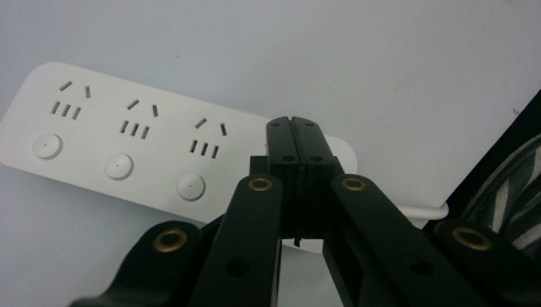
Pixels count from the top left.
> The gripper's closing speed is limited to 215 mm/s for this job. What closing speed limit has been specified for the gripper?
The specified closing speed limit is 215 mm/s.
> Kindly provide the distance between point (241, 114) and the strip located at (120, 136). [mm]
Around 72 mm, point to point.
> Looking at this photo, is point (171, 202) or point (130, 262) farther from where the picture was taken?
Point (171, 202) is deeper.
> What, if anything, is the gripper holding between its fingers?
Nothing visible; the fingers appear closed.
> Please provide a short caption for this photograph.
Robot gripper above a white power strip
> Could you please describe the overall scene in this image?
A black robotic gripper with brass-coloured fittings extends over a pale surface. Beneath it lies a white power strip with slotted outlets and round buttons, and a white cable leads off to the right. Dark and striped material is visible at the right edge of the view.
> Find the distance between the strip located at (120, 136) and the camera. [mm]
Looks like 161 mm.
